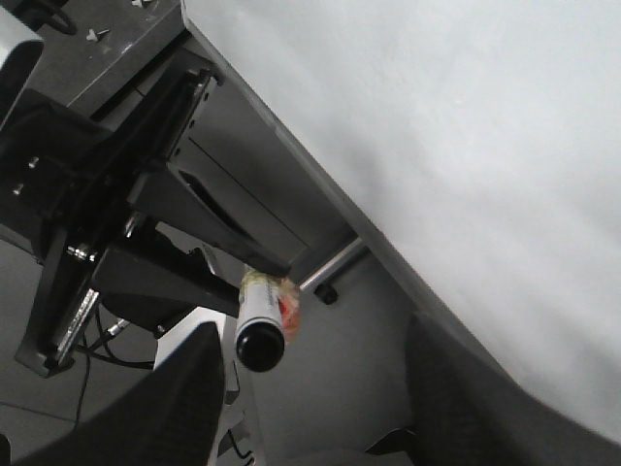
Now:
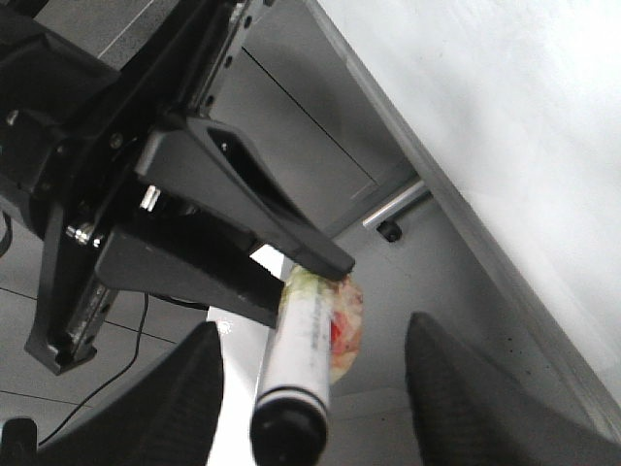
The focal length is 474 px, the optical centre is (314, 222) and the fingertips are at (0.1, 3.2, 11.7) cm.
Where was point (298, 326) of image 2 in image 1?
[258, 295]
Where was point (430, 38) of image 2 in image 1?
[339, 104]
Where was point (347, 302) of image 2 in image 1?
[288, 290]
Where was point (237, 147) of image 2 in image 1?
[199, 185]
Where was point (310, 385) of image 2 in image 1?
[272, 317]
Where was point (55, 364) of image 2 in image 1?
[44, 369]
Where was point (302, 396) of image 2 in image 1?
[268, 321]
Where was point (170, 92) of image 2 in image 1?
[146, 147]
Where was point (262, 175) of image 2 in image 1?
[219, 207]
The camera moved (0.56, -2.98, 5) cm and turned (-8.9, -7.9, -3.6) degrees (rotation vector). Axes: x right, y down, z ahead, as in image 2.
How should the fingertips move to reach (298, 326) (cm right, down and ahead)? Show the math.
In image 1: (258, 295)
Lens distortion: small
Without the rotation = (258, 295) rotated by (8.9, 7.9, 3.6) degrees = (322, 219)
Parallax in y = 219 - 326 = -107 px
Pixels from centre = 219 - 222 = -3 px
Depth = (focal length * move down - pixels from centre * move ahead) / parallax = (474 * (-2.98) - (-3) * 5) / (-107) = (-1412.52 - (-15)) / (-107) = -1397.52 / (-107) = 13.1 cm
Right of the camera = (x - centre x) * depth / focal length = (298 - 314) * 13.1 / 474 = -0.4 cm
Down from the camera = (y - centre y) * depth / focal length = (326 - 222) * 13.1 / 474 = 2.9 cm
Offset = (right, down, depth) - fingertips = (-0.4, 2.9, 13.1) - (0.1, 3.2, 11.7) = (-0.5, -0.3, 1.4) cm
Between the fingers? maybe
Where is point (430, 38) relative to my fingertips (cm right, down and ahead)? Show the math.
In image 1: (339, 104)
Lens distortion: small, but the shift is too small to rely on once the turn is undone
Depth ~ 27.7 cm
Right of the camera = (x - centre x) * depth / focal length = (430 - 314) * 27.7 / 474 = 6.8 cm
Down from the camera = (y - centre y) * depth / focal length = (38 - 222) * 27.7 / 474 = -10.8 cm
Offset = (right, down, depth) - fingertips = (6.8, -10.8, 27.7) - (0.1, 3.2, 11.7) = (6.7, -14.0, 16.0) cm
Between the fingers? no
